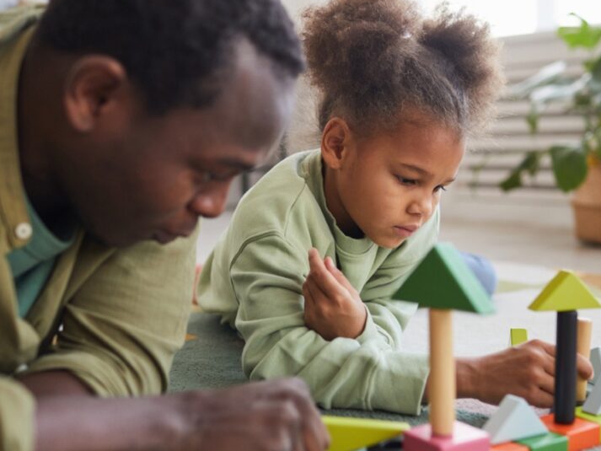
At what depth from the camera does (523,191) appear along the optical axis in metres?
3.59

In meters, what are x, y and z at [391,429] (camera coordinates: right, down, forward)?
(0.09, 0.20, 0.81)

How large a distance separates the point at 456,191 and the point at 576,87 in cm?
119

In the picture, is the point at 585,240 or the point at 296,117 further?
the point at 585,240

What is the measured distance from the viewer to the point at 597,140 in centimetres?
280

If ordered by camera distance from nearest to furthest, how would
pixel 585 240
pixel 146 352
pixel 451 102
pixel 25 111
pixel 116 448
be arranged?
pixel 116 448 < pixel 25 111 < pixel 146 352 < pixel 451 102 < pixel 585 240

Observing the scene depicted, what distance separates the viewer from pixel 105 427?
0.58 m

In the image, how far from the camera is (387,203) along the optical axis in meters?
1.11

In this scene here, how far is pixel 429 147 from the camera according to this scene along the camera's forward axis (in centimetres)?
110

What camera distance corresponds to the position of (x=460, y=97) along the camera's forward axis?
115cm

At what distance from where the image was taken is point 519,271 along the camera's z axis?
2.20 m

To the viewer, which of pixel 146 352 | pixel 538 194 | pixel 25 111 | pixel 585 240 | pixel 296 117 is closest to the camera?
pixel 25 111

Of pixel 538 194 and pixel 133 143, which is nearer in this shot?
pixel 133 143

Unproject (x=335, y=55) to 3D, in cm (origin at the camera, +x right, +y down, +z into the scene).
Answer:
(5, -25, 119)

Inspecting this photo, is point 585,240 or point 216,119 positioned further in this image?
point 585,240

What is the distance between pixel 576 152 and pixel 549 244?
13.9 inches

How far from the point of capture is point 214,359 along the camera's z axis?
4.09 ft

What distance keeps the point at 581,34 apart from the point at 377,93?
6.34 feet

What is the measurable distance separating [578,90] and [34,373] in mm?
2429

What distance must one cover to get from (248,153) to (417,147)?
0.45m

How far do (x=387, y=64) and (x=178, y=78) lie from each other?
21.3 inches

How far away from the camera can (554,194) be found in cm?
344

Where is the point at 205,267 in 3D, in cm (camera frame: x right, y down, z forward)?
(-18, 8, 153)
